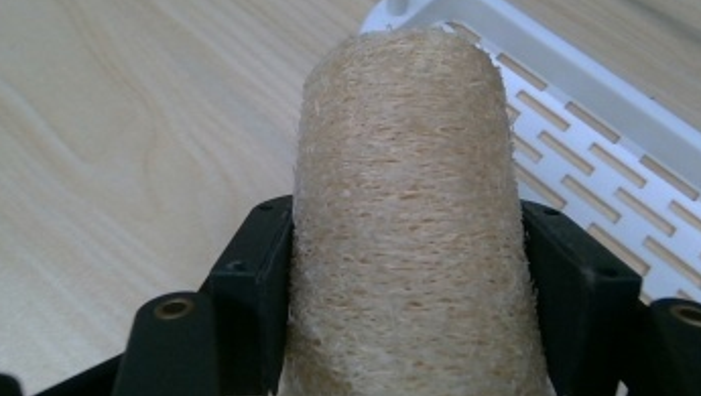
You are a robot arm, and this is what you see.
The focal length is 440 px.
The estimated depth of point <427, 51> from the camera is 7.0 cm.
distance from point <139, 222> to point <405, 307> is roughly 10.9 cm
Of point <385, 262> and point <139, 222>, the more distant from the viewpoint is point <139, 222>.
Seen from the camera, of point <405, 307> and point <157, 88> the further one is point <157, 88>.
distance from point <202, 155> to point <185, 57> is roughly 4.3 cm
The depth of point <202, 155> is 15.0 cm.
